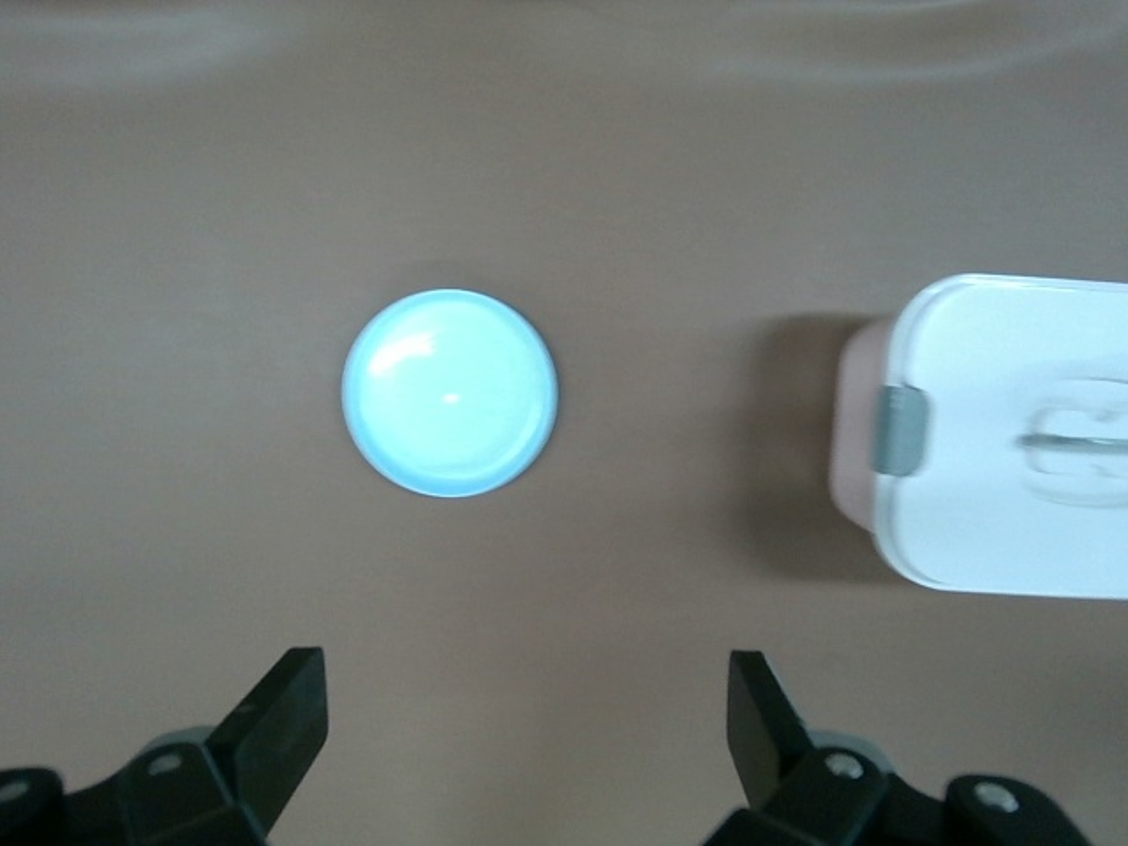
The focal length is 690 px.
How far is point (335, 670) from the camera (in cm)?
64.3
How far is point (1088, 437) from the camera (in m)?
0.51
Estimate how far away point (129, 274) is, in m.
0.60
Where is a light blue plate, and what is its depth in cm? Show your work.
Position in the image: (448, 386)
Edges: (342, 393), (556, 393)
Apparent size = 556 − 342 = 214 px
True size ≈ 19.0 cm
Distance from the camera = focal length × true size / apparent size = 690 × 19.0 / 214 = 61.3 cm
